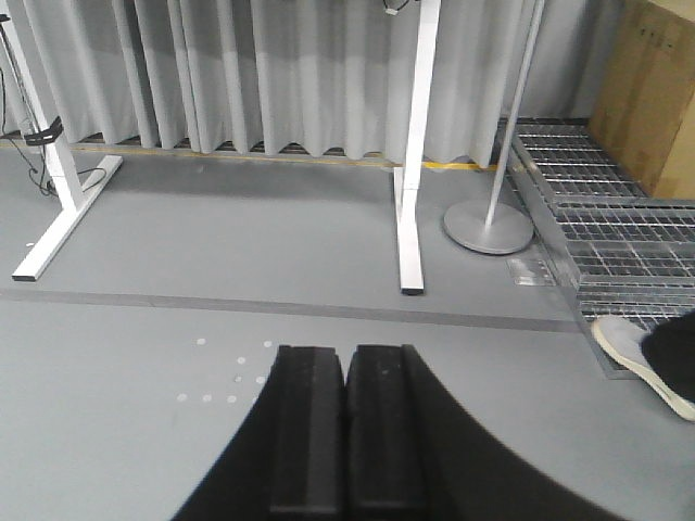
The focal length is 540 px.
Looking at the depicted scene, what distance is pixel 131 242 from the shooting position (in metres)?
1.645

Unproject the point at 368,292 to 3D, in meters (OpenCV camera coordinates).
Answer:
(0.062, 0.138, 1.488)

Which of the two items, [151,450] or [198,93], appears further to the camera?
[198,93]

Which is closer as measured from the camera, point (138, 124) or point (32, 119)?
point (32, 119)

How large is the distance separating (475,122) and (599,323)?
3.223 feet

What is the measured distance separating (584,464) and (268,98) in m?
1.471

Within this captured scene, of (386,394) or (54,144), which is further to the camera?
(54,144)

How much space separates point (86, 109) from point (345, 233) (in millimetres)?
1157

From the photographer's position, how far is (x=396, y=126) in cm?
198.0

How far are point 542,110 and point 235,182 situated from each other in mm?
1240

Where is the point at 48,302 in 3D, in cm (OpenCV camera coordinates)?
(-78.2, 15.7, 142.3)

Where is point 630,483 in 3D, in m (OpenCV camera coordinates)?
(0.559, 0.475, 1.064)

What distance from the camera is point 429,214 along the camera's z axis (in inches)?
71.41

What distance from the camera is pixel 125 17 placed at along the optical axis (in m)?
1.773

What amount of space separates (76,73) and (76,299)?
3.183ft

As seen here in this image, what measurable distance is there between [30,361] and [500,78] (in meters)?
1.630

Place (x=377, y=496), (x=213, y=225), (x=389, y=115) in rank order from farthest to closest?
(x=389, y=115) → (x=213, y=225) → (x=377, y=496)

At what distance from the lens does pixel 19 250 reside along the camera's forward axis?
1593mm

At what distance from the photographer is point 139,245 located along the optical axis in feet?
5.353

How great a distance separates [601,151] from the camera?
177.3 cm

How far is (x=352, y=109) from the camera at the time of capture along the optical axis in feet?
6.395

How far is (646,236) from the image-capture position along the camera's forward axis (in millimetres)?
1521

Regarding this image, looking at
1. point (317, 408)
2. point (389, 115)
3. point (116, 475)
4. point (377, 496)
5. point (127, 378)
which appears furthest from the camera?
point (389, 115)
